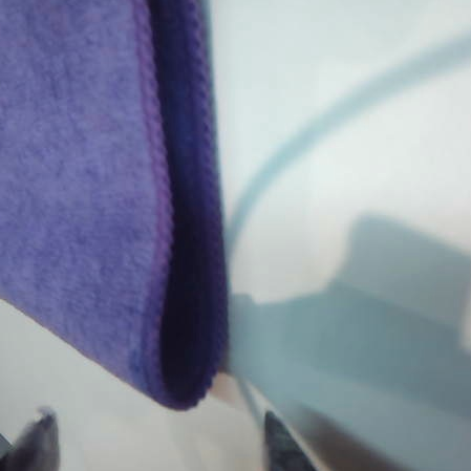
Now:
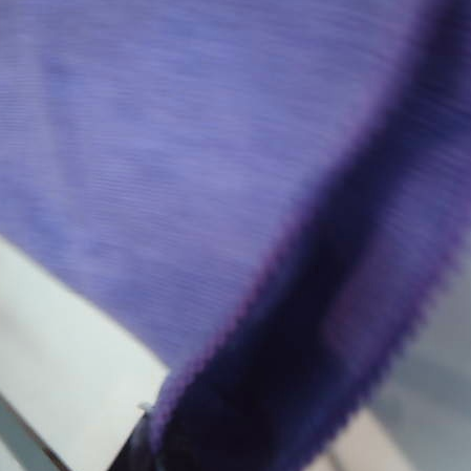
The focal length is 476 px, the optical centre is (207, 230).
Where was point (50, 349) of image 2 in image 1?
out of view
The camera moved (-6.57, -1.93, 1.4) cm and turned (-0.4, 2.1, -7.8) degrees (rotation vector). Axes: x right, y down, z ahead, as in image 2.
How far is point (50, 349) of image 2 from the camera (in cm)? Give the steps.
In image 1: out of view, so can't triangulate
Estimated depth: about 26.0 cm
